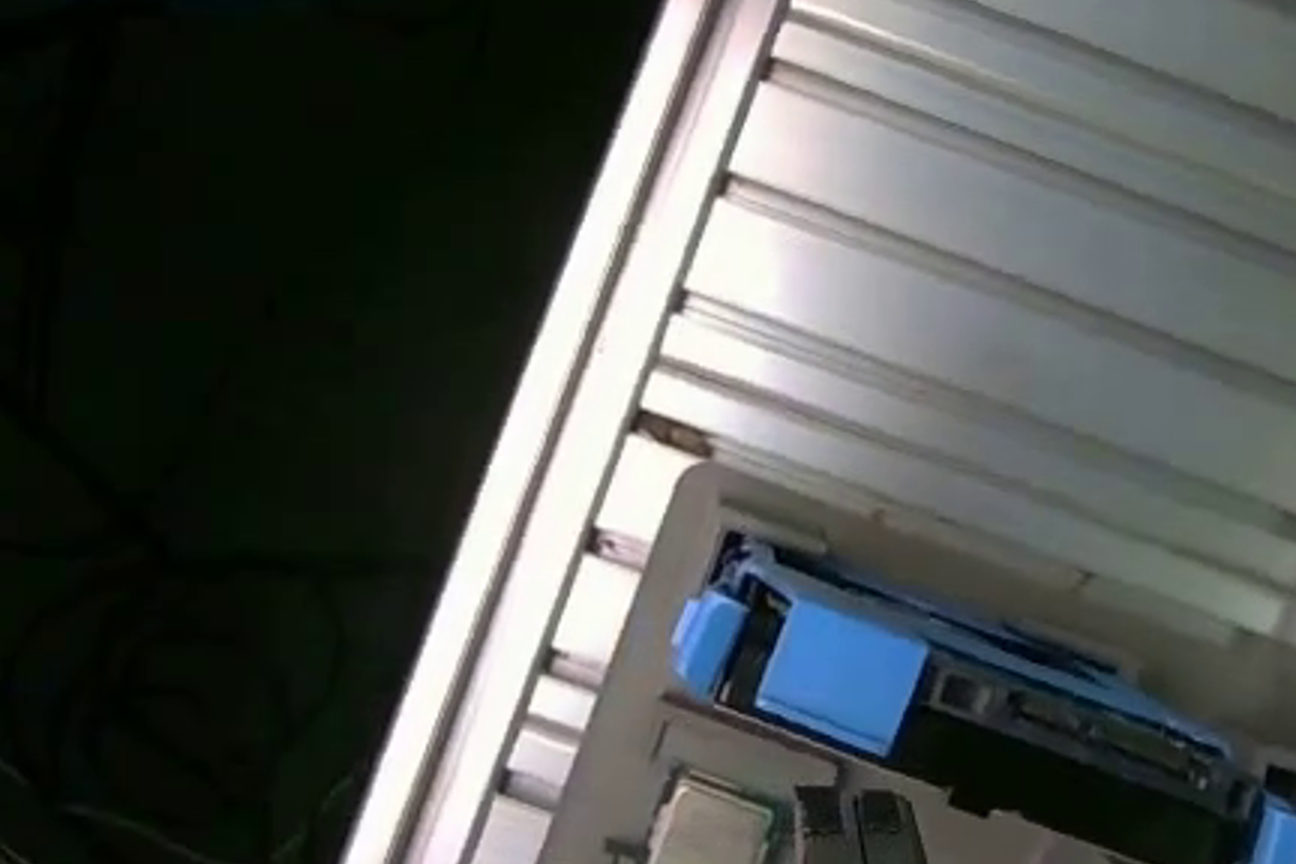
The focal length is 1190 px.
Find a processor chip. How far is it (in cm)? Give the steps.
Location: (709, 847)
Endpoints: (652, 825), (763, 862)
Span in the image = sqrt((763 - 652)^2 + (862 - 825)^2) = 117 px
True span: about 3.5 cm
Distance = focal length * true span / span in the image = 1190 * 3.5 / 117 = 35.6 cm
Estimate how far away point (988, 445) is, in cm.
37.6
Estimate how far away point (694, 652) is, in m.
0.206
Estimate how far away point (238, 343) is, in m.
1.186
